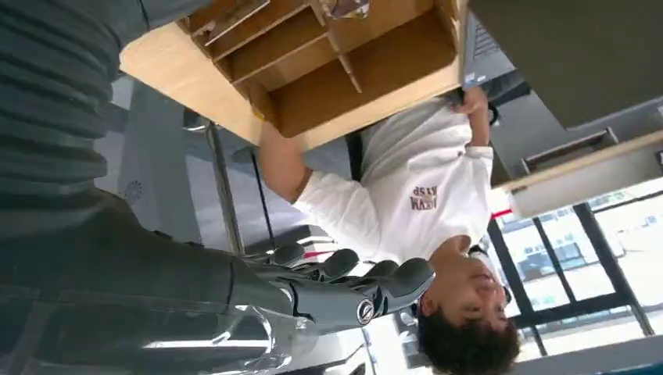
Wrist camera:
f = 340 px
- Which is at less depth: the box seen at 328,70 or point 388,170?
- the box seen at 328,70
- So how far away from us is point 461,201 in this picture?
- 84.8 cm
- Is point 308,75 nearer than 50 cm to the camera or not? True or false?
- true
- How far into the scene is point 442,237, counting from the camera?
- 80.7 cm
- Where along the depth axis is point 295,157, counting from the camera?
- 61.3 cm
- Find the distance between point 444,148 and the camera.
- 83.9 cm
